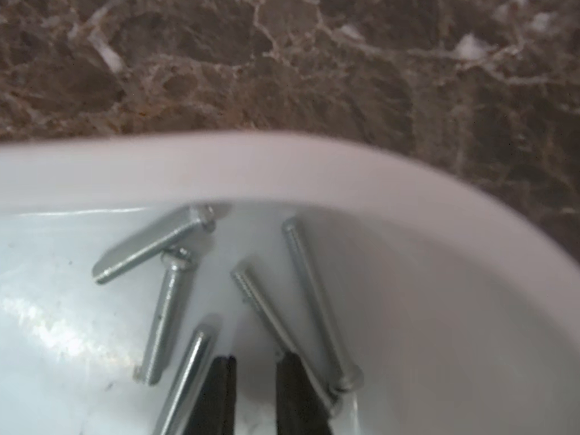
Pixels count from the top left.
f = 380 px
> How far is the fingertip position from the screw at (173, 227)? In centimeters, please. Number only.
4.1
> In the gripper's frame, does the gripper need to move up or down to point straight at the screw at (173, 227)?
up
